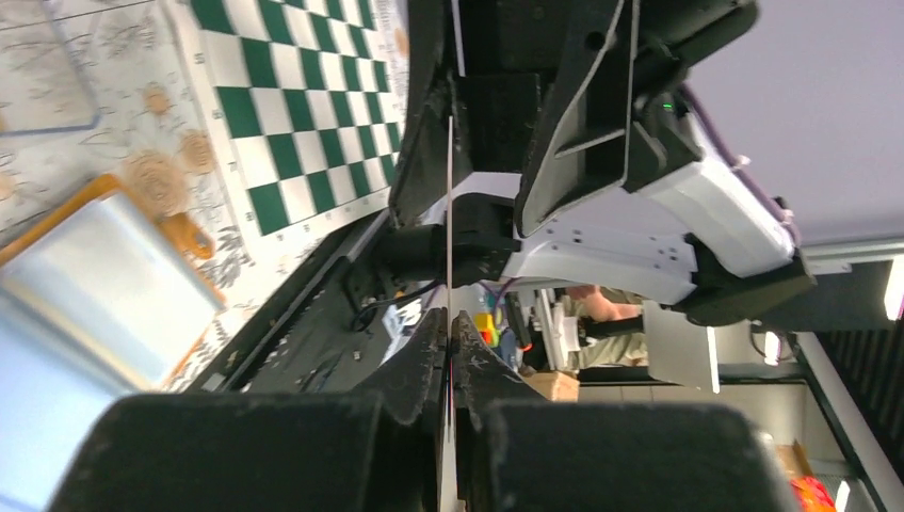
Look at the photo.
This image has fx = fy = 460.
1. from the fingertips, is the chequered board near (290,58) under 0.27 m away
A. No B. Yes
A
